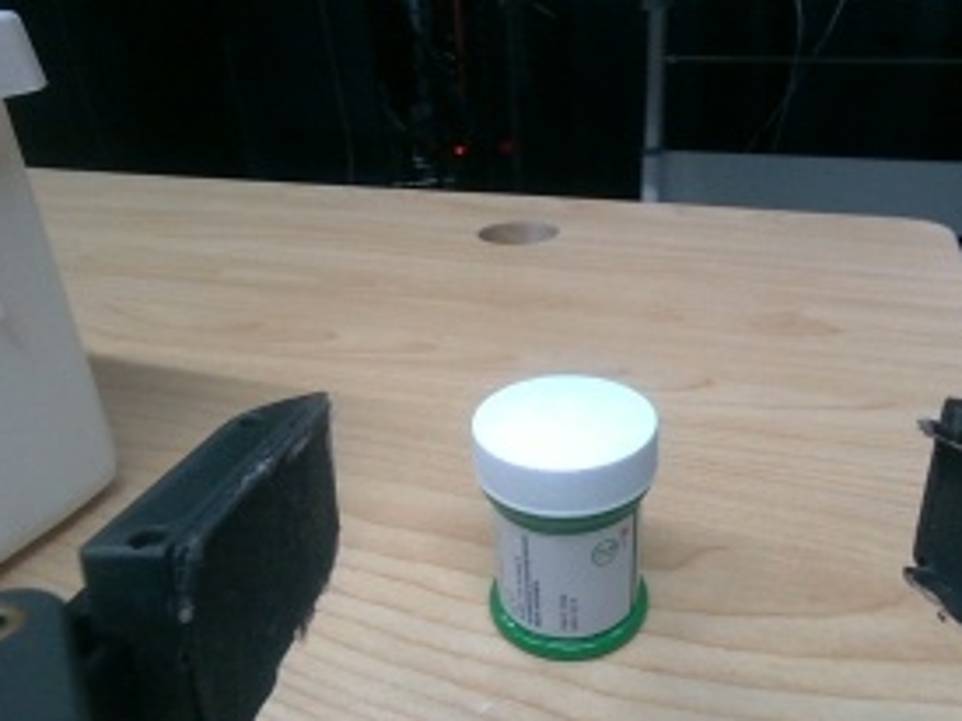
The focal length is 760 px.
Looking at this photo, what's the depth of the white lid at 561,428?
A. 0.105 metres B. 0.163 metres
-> B.
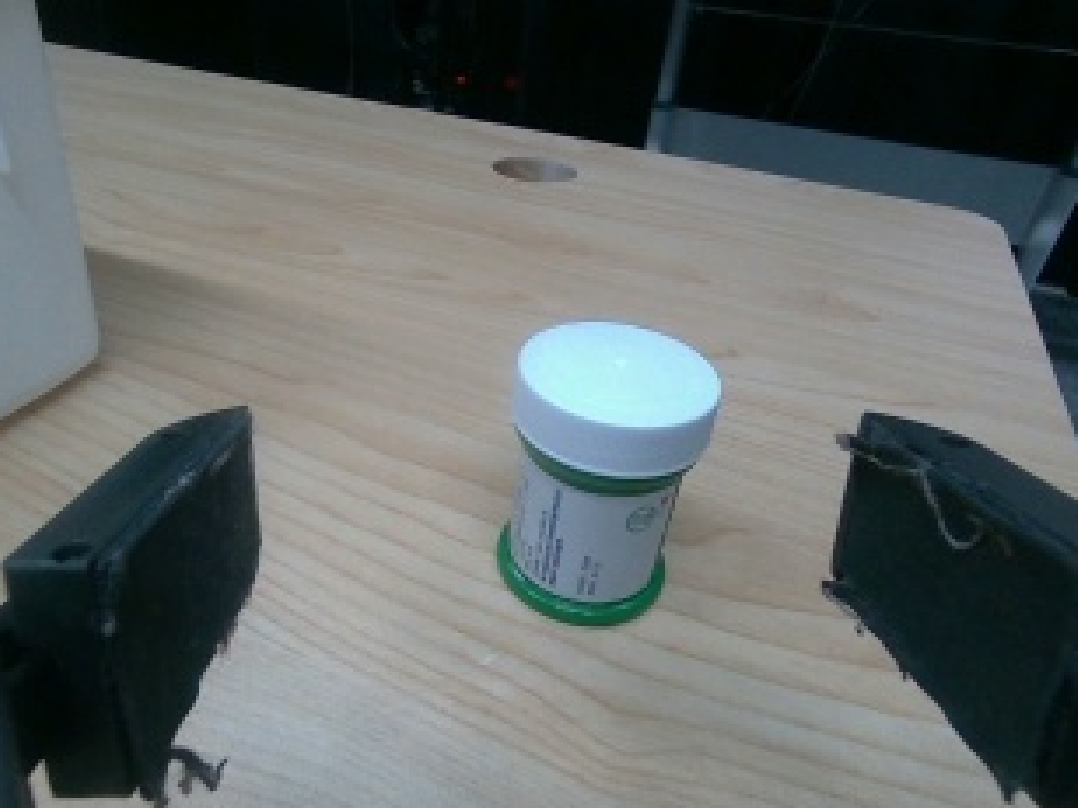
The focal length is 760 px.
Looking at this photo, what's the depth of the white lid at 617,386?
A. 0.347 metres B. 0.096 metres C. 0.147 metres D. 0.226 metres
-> C.
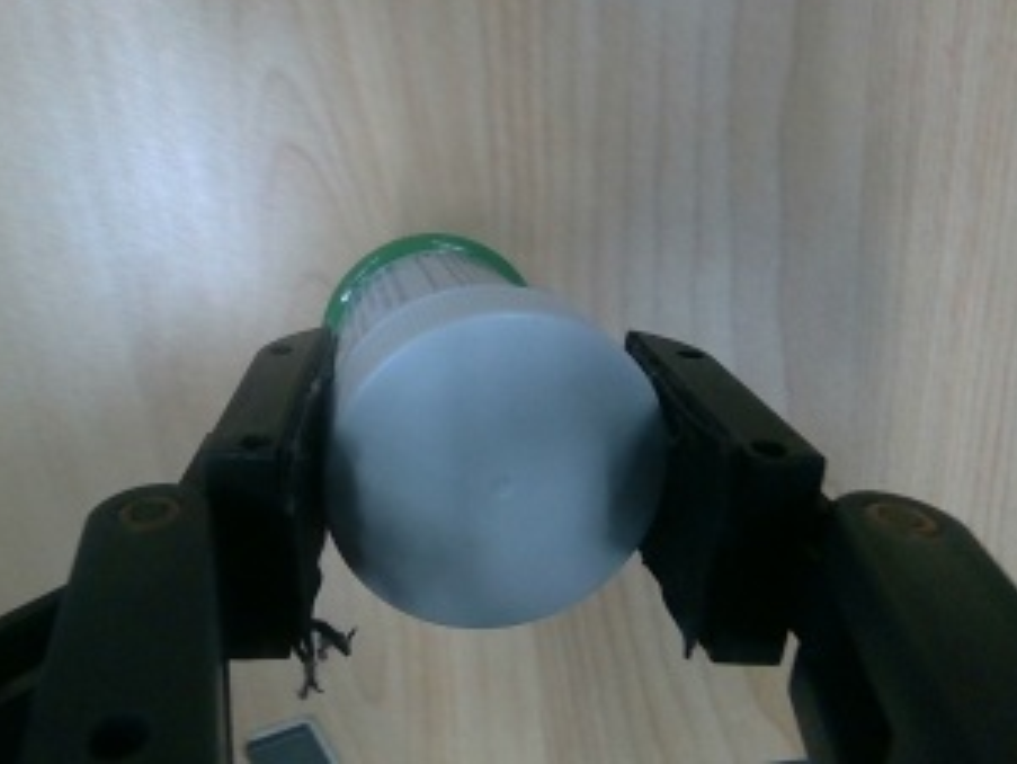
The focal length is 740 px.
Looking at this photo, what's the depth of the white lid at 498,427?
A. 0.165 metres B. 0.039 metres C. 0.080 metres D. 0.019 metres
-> C.
